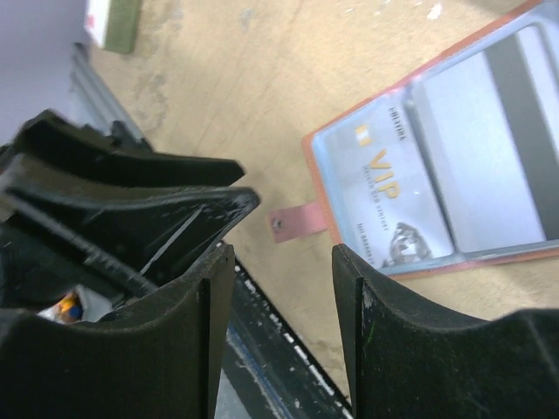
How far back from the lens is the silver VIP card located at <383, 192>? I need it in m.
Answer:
The depth is 0.194 m.
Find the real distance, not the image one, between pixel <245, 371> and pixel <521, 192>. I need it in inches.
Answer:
About 10.6 in apart.
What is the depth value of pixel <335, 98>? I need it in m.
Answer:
The camera is 0.217 m from pixel <335, 98>.
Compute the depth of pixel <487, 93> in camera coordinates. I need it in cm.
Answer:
I'd say 14.9 cm.
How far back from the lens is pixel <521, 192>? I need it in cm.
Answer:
The depth is 14.5 cm.
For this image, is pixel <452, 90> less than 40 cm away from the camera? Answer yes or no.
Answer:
yes
